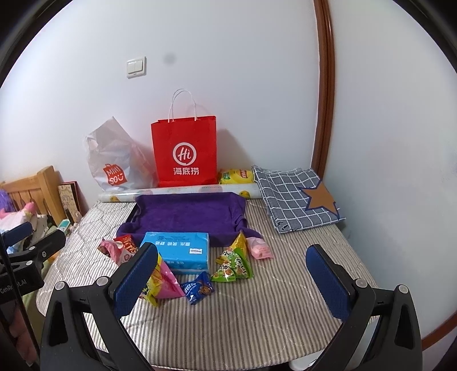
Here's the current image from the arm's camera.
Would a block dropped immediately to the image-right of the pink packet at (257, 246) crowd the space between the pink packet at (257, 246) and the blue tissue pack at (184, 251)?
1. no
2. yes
1
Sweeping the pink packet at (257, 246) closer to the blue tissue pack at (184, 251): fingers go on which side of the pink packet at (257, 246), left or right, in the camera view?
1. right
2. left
1
